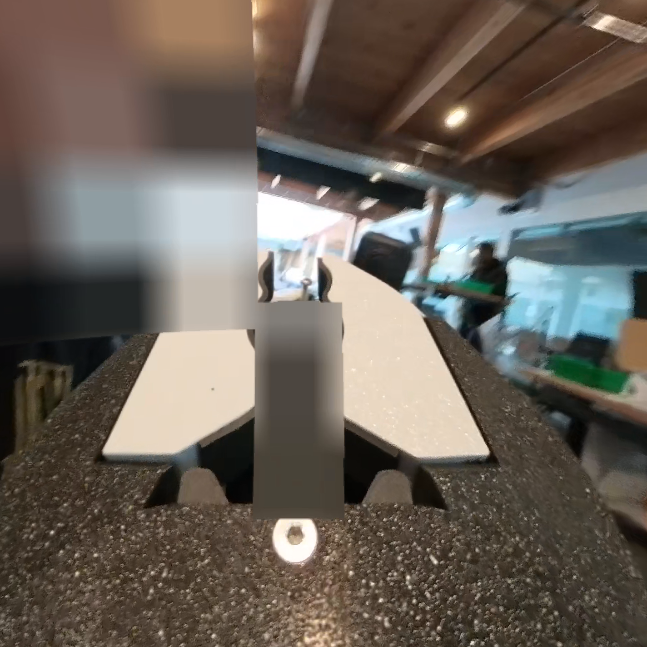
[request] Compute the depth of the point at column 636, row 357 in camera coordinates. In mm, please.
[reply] Approximately 1795 millimetres.
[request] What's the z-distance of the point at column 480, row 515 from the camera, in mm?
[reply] Estimated at 60 millimetres.
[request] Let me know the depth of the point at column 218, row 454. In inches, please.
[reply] 2.7 inches.
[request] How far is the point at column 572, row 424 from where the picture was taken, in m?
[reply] Close to 2.260 metres.
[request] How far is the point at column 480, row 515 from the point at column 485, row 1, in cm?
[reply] That's roughly 373.2 centimetres.
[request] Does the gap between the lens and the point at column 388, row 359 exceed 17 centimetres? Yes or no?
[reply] No.
